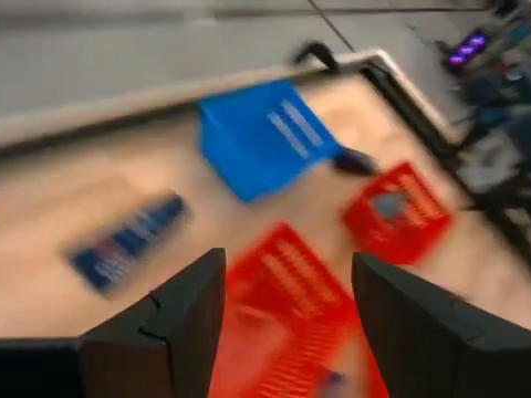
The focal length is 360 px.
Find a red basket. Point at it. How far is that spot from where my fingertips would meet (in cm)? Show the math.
Where the fingertips would meet: pixel (290, 265), depth ≈ 11.0 cm
Red basket: pixel (417, 233), depth ≈ 48.7 cm
Forward = object depth - fingertip depth = 48.7 - 11.0 = 37.7 cm
Right of the fingertips ≈ 20.8 cm
Down from the fingertips ≈ 2.4 cm
Straight-line distance = √(forward² + right² + down²) = √(37.7² + 20.8² + 2.4²) = 43.1 cm
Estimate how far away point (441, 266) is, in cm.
54.2
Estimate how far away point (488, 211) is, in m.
0.687
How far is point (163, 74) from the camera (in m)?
1.541
